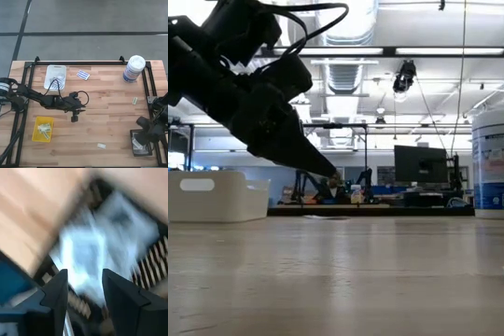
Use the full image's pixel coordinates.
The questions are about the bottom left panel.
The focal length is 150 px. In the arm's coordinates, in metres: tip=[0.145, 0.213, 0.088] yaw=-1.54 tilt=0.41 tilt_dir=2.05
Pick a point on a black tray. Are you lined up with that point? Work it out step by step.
Black tray: at (159, 256)
Spot straight below the gripper: (105, 242)
Offset right in the picture ≈ 0.056 m
Offset up in the picture ≈ -0.015 m
Picture right, in the arm's axes = (cos(yaw), sin(yaw)) = (cos(-1.54), sin(-1.54)) = (0.031, -1.000)
Picture up, in the arm's axes = (-sin(yaw), cos(yaw)) = (1.000, 0.031)
Move = offset right × picture right + offset up × picture up = 0.056 × (0.031, -1.000) + (-0.015) × (1.000, 0.031) = (-0.013, -0.056) m
Goal = tip + move = (0.145, 0.213) + (-0.013, -0.056) = (0.132, 0.157) m
Distance to move = √((-0.013)² + (-0.056)²) = 0.057 m
Lined up (within 0.02 m)? 0.057 ≥ 0.02, so no
